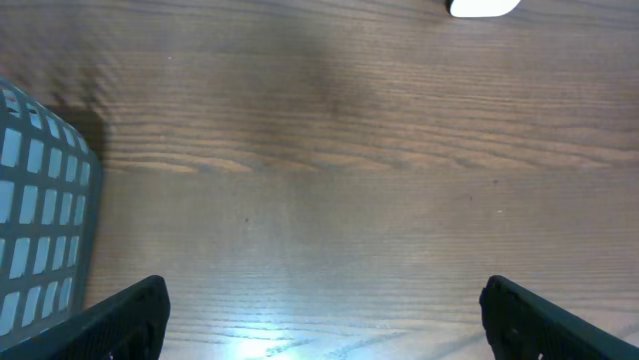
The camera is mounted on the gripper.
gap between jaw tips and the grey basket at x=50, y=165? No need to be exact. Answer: 0.26m
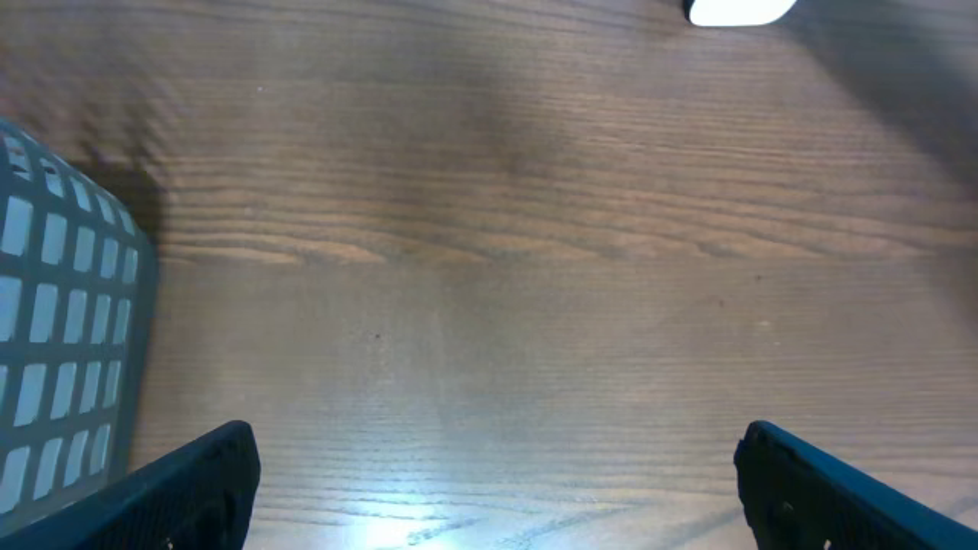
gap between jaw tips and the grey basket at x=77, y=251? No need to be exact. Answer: 0.26m
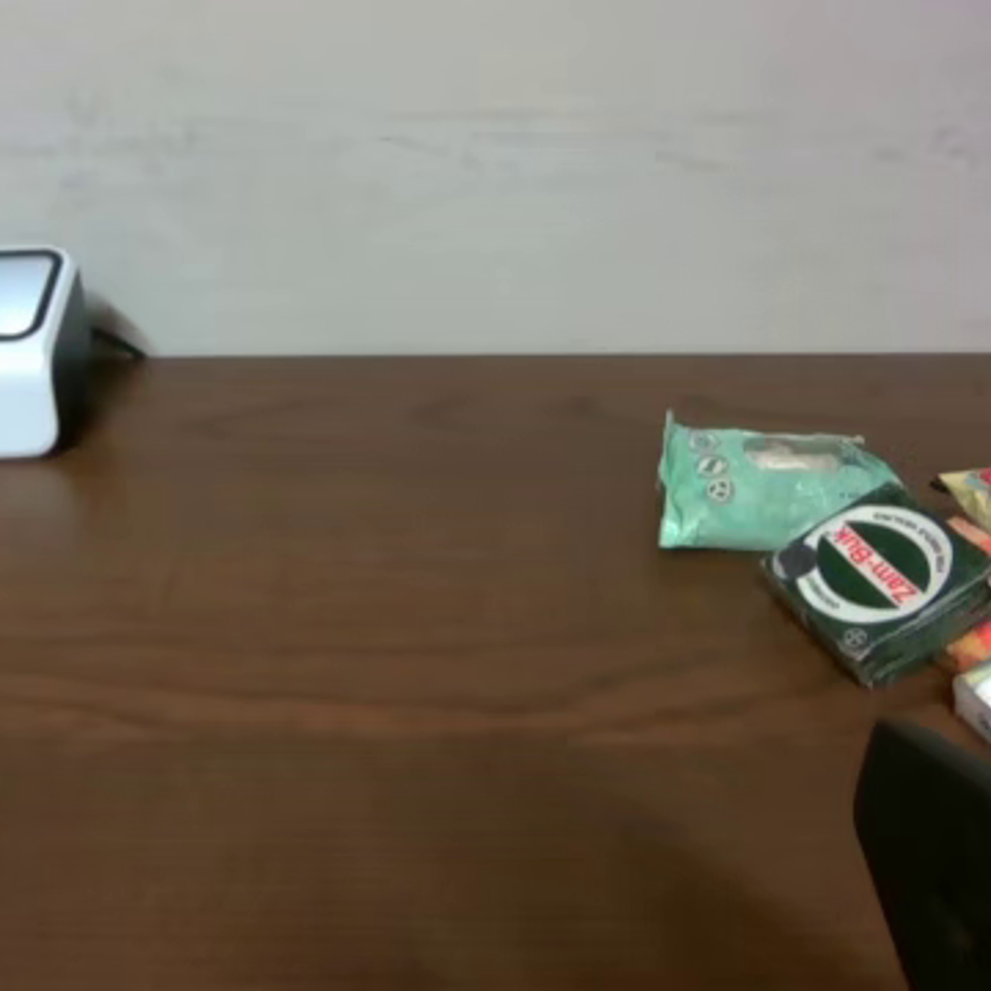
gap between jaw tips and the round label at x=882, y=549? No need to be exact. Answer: 0.33m
